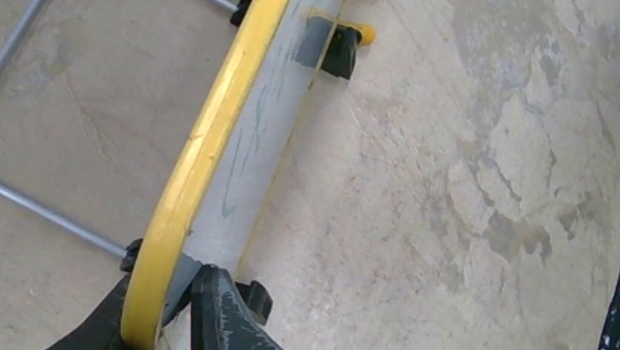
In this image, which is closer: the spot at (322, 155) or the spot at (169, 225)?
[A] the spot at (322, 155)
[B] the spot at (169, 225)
[B] the spot at (169, 225)
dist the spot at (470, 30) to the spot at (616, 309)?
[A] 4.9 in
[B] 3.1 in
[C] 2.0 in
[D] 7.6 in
[D] 7.6 in
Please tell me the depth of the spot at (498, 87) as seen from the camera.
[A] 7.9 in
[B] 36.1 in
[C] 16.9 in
[C] 16.9 in
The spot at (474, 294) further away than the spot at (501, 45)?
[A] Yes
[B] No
[B] No
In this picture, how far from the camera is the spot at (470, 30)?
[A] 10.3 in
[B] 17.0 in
[B] 17.0 in
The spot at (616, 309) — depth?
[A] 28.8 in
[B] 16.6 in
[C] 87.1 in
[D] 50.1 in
[B] 16.6 in
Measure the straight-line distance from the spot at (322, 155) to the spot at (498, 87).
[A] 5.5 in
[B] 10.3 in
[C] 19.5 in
[A] 5.5 in
